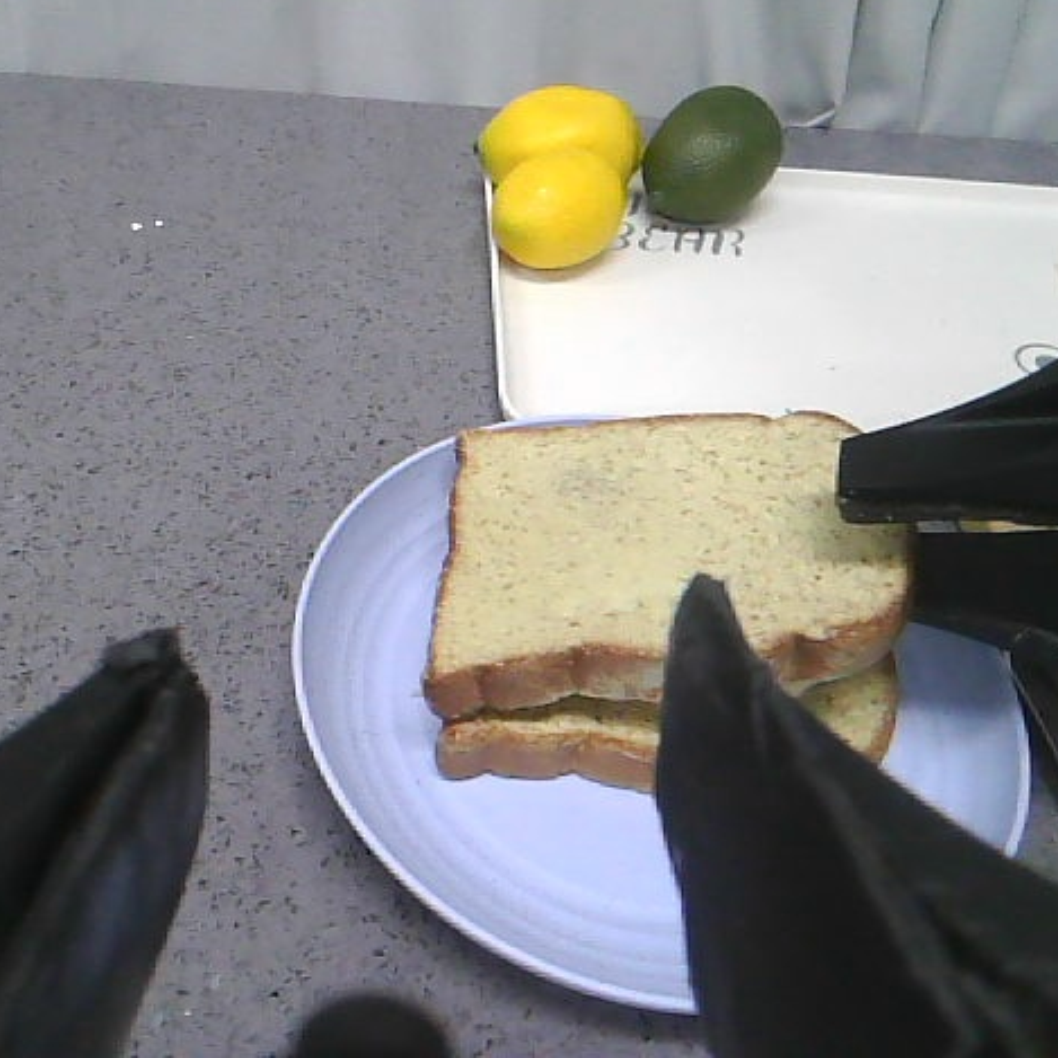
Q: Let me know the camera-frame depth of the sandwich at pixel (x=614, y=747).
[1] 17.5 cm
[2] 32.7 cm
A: [2] 32.7 cm
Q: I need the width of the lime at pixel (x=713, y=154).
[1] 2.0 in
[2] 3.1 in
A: [2] 3.1 in
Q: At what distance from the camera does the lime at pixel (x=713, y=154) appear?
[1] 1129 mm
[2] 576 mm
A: [2] 576 mm
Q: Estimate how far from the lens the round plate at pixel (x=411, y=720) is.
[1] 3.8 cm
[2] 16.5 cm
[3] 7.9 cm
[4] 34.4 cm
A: [4] 34.4 cm
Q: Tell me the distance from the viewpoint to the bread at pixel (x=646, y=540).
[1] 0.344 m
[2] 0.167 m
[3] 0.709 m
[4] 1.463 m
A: [1] 0.344 m
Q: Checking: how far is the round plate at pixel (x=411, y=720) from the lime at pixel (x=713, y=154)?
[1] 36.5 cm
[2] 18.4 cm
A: [1] 36.5 cm
